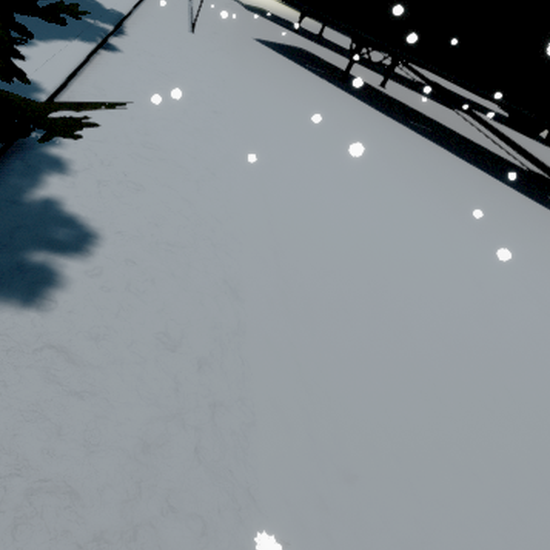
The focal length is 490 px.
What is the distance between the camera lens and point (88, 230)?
392 cm

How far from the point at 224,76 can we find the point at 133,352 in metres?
8.10

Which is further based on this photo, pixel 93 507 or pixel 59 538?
pixel 93 507

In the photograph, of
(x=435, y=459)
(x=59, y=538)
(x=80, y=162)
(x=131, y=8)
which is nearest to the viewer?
(x=59, y=538)

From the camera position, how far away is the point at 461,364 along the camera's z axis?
496cm

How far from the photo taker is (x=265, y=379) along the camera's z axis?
3.68 m

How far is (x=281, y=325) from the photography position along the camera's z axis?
14.0 ft

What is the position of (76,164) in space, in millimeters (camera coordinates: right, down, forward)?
(-2009, -1123, 4659)

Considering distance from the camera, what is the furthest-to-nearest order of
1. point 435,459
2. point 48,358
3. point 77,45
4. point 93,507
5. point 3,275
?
point 77,45
point 435,459
point 3,275
point 48,358
point 93,507

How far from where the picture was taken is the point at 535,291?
23.5 feet

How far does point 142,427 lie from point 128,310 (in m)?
0.92

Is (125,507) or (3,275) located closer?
(125,507)

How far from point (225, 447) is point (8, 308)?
1603mm

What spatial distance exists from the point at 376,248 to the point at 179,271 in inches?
117

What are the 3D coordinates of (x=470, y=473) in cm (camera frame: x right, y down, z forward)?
(133, 137, 388)

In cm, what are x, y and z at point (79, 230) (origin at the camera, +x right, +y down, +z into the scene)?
(-162, -37, 387)

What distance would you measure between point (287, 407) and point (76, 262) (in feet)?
6.11

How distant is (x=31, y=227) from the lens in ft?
12.0

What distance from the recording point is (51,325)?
3031mm

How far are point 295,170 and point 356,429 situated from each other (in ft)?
14.5

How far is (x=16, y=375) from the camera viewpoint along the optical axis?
266 centimetres

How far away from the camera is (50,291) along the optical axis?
3.22 m

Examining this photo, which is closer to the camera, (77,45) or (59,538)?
(59,538)
